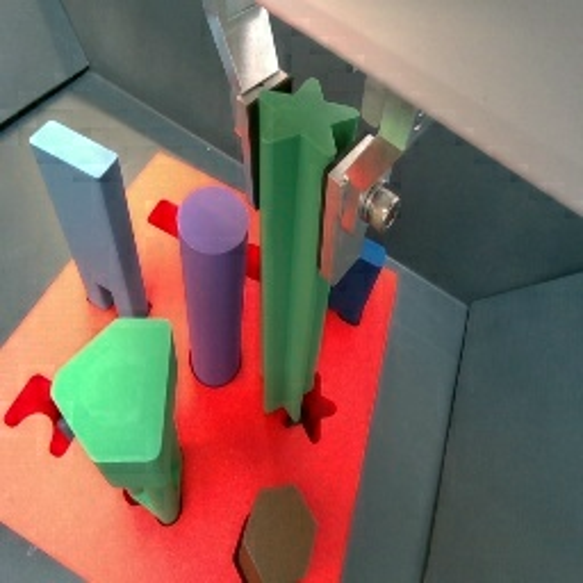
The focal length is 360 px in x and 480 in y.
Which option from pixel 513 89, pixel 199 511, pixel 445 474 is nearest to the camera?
pixel 513 89

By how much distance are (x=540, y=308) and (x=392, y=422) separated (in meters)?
0.15

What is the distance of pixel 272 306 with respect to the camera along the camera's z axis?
6.56 inches

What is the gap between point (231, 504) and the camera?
202mm

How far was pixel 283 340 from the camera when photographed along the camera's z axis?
7.27 inches

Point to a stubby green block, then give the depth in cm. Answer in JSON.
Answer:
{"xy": [126, 399], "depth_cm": 11.9}

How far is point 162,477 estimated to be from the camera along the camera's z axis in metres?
0.13

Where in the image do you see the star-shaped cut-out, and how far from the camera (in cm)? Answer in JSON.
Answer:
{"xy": [315, 413], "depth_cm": 23.5}

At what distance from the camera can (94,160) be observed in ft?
0.55

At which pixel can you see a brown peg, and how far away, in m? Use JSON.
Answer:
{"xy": [278, 538], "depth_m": 0.152}

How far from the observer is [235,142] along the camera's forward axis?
1.295ft

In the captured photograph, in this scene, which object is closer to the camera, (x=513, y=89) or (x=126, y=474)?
(x=513, y=89)

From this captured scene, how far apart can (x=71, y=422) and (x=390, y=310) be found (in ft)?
0.74

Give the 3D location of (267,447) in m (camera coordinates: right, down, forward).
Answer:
(-0.011, 0.073, 0.220)

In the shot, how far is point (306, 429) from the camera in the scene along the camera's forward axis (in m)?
0.24

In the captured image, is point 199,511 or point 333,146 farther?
point 199,511

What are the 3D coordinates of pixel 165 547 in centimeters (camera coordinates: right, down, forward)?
(-6.4, 10.2, 18.8)

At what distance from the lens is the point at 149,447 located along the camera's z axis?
0.11m

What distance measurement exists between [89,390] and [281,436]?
0.429 ft

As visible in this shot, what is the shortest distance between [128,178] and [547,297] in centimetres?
40.7
